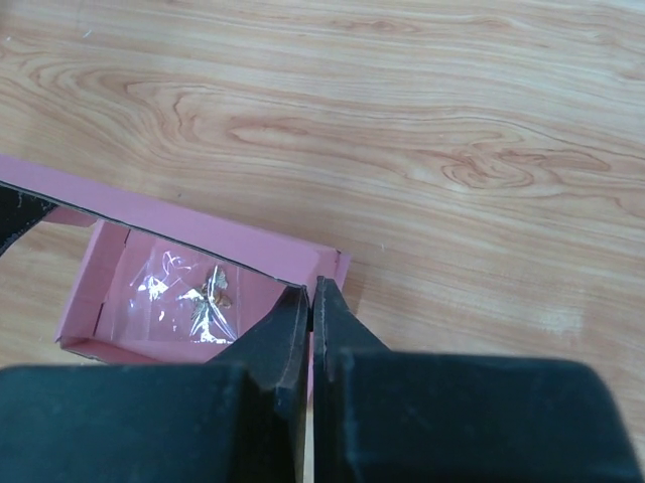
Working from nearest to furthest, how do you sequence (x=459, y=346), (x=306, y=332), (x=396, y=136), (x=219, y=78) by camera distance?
1. (x=306, y=332)
2. (x=459, y=346)
3. (x=396, y=136)
4. (x=219, y=78)

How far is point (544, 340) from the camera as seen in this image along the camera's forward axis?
0.683ft

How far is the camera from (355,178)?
0.240 m

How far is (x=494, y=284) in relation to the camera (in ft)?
0.713

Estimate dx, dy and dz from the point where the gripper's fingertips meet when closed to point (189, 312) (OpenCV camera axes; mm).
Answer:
(-62, 22, 84)

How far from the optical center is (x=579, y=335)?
20.6 cm

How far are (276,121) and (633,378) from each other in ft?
0.731

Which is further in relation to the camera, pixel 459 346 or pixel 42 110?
pixel 42 110

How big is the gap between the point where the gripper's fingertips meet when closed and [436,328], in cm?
9.9

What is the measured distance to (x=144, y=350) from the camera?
0.235 metres

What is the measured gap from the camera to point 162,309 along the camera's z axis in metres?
0.236

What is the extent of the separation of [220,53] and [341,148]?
105 mm

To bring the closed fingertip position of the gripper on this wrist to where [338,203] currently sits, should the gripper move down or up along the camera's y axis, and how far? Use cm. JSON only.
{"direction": "up", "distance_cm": 3.8}

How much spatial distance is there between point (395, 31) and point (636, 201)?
0.523ft

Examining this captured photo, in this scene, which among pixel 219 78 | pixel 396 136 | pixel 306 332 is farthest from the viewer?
pixel 219 78

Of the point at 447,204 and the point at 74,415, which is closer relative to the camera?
the point at 74,415

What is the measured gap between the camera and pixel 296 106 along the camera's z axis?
256mm

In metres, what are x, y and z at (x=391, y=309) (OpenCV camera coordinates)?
(0.035, 0.035, 0.222)

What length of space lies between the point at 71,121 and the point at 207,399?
30.6 centimetres

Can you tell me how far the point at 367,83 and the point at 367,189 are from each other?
66 millimetres

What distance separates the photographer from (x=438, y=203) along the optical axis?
0.230 meters

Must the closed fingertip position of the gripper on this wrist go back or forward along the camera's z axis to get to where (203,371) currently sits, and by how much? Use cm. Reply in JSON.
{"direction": "back", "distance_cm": 11.6}

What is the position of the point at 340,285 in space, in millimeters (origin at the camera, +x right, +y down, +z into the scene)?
(9, 23, 224)

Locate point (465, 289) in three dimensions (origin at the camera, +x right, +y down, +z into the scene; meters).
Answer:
(0.071, 0.024, 0.219)

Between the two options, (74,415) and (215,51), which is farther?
(215,51)

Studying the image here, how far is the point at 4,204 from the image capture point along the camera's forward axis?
0.150 metres

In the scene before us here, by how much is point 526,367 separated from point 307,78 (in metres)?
0.251
